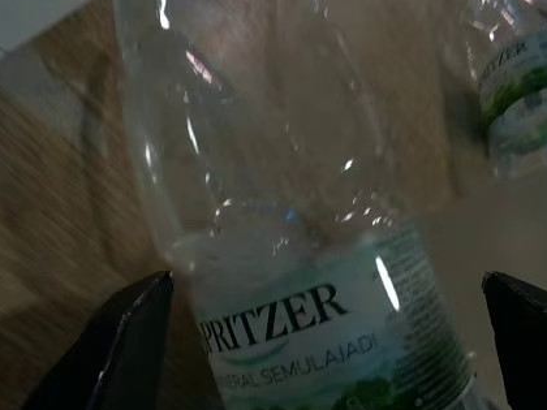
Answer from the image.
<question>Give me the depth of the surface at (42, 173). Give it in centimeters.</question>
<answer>It's about 14 centimeters away.</answer>
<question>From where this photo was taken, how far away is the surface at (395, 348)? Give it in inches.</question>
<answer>Around 4 inches.</answer>
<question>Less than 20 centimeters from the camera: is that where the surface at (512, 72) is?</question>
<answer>no</answer>
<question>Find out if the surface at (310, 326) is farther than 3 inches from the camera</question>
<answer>yes</answer>
